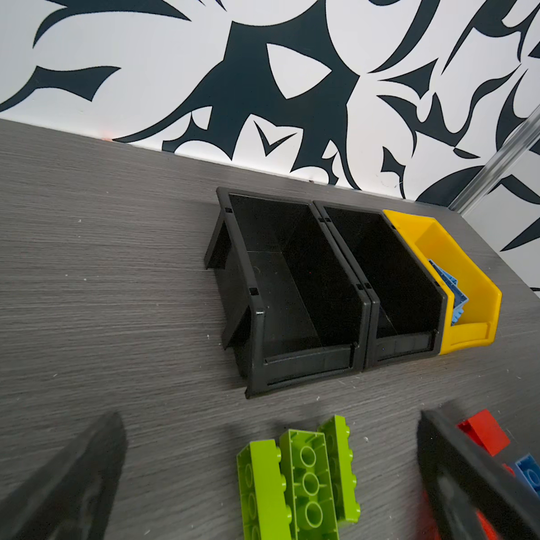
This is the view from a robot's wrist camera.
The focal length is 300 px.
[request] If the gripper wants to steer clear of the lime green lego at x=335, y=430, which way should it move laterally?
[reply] left
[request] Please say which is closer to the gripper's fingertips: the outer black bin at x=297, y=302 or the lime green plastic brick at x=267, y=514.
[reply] lime green plastic brick
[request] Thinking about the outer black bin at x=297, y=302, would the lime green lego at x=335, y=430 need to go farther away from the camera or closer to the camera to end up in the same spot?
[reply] farther
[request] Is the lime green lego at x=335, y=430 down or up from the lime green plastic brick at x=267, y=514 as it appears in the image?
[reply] up
